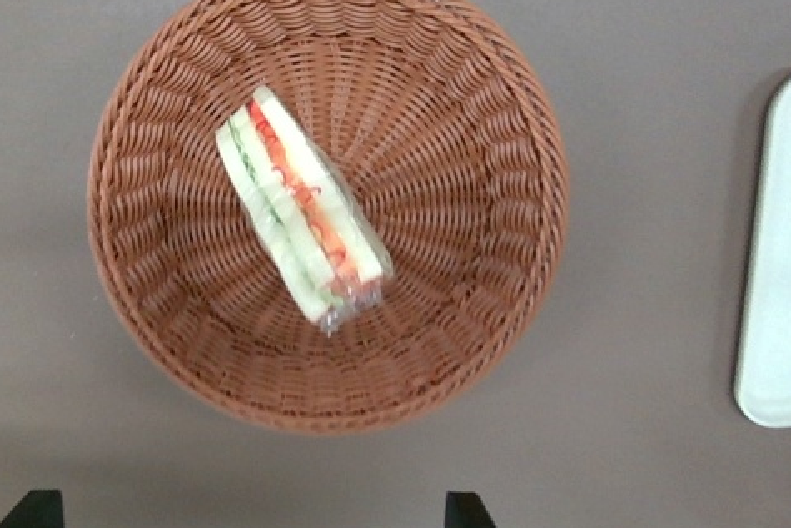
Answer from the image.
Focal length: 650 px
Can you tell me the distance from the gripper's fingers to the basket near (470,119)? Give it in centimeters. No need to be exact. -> The basket near (470,119) is 32 cm away.
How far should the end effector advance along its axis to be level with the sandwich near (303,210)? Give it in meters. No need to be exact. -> 0.20 m from the fingertips.
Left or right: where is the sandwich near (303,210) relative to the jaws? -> I'd say right.
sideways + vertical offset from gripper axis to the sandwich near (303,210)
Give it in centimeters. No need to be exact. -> The gripper should go 1 cm right and 7 cm up.
